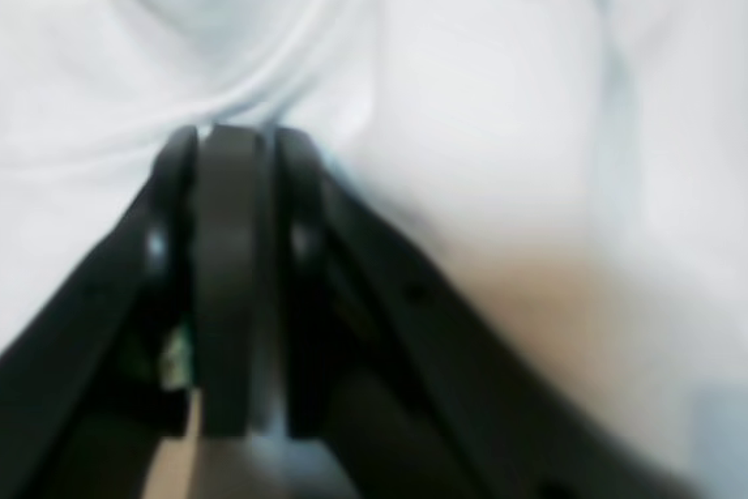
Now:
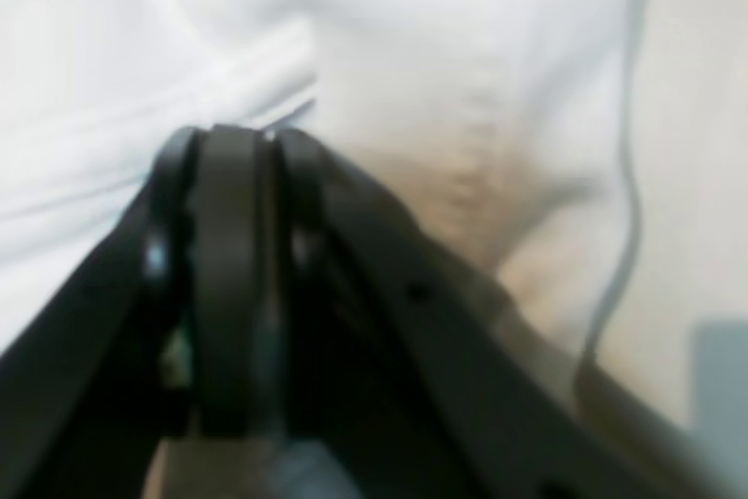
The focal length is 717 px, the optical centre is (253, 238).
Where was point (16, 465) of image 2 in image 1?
on the gripper
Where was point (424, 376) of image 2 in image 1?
on the gripper
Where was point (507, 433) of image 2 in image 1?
on the gripper
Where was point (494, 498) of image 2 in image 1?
on the gripper
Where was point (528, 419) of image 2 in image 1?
on the gripper
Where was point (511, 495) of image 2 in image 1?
on the gripper
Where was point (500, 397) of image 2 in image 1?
on the gripper
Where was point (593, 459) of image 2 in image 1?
on the gripper
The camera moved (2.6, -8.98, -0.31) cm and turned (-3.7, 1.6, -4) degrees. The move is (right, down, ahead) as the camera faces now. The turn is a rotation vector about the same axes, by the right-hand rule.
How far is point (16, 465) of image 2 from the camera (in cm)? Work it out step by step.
Match in image 1: it moves with the camera, so can't triangulate
Depth by eye ≈ 6.0 cm
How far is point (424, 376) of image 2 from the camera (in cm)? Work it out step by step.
Match in image 1: it moves with the camera, so can't triangulate
Depth by eye ≈ 6.9 cm
